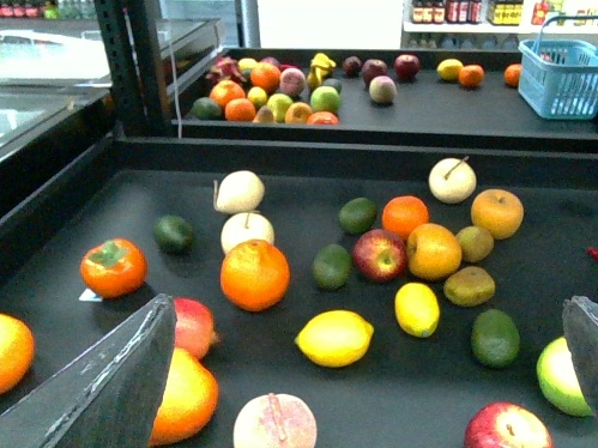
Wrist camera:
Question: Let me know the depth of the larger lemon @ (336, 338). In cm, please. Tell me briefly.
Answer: From the lens, the larger lemon @ (336, 338) is about 60 centimetres away.

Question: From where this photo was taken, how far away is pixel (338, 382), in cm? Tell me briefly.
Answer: The camera is separated from pixel (338, 382) by 61 centimetres.

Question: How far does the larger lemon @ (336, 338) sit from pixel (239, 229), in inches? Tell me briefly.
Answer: As the crow flies, pixel (239, 229) to the larger lemon @ (336, 338) is 11 inches.

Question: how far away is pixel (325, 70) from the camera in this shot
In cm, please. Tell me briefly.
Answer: The range from the camera to pixel (325, 70) is 198 centimetres.

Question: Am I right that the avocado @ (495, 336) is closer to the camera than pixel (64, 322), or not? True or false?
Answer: True.

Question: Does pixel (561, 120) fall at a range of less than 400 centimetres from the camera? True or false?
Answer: True.

